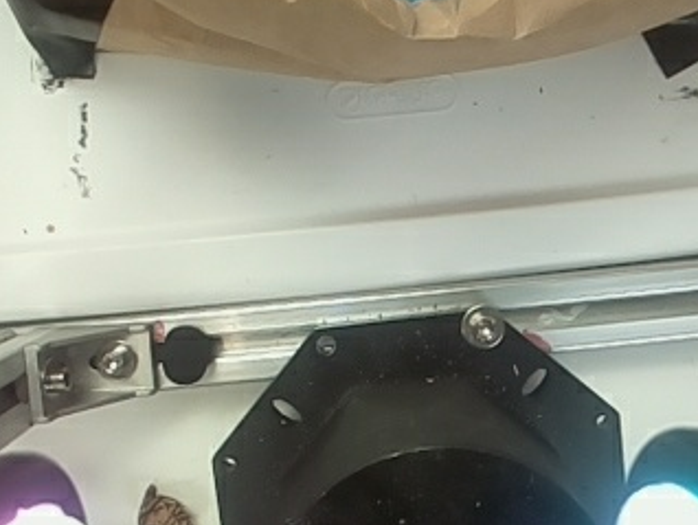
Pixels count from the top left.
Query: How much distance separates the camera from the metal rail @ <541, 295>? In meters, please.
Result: The depth is 0.261 meters.
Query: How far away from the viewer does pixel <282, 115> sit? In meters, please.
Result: 0.251 meters or so.
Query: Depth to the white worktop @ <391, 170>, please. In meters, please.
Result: Depth: 0.254 meters.
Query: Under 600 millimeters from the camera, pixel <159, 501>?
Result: yes
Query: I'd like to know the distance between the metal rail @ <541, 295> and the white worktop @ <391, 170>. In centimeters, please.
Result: Somewhere around 7.0 centimeters.
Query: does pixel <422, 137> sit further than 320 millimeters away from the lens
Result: no
